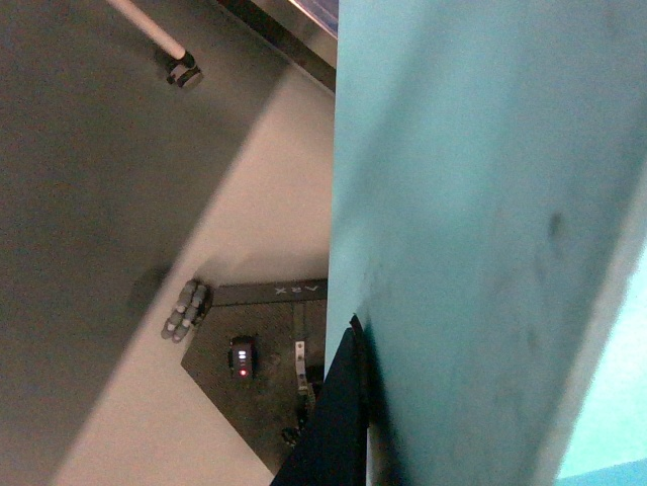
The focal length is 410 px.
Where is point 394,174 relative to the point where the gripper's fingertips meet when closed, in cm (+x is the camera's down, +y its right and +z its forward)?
(-4.0, 0.5, -1.2)

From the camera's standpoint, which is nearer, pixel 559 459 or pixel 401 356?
pixel 559 459

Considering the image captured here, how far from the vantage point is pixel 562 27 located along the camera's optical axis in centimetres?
4.5

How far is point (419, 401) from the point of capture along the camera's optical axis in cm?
7.3

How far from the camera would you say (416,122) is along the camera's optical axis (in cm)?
8.2

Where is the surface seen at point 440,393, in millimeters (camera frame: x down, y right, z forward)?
(22, 16, 63)

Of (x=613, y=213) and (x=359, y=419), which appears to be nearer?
(x=613, y=213)

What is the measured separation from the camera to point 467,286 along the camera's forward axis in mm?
61

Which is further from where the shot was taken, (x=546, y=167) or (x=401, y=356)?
(x=401, y=356)

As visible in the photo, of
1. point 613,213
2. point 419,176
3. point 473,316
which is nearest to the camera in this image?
point 613,213

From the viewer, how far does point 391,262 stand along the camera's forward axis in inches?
3.36

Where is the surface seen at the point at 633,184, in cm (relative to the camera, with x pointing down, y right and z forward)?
(-0.6, 2.5, 3.4)

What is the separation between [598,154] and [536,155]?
0.033ft

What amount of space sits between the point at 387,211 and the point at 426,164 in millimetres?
16

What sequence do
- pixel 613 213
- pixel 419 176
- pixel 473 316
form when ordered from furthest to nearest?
pixel 419 176, pixel 473 316, pixel 613 213

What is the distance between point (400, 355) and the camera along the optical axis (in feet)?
0.26

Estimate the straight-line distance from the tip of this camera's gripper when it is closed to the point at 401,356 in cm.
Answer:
2.3

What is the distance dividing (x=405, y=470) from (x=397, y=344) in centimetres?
2.2

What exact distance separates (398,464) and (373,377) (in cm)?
2.0

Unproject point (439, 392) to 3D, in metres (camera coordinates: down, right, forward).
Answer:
(0.022, 0.016, 0.063)

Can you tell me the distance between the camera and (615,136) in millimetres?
36

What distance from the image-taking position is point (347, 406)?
0.245 ft

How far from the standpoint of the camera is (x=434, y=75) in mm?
78
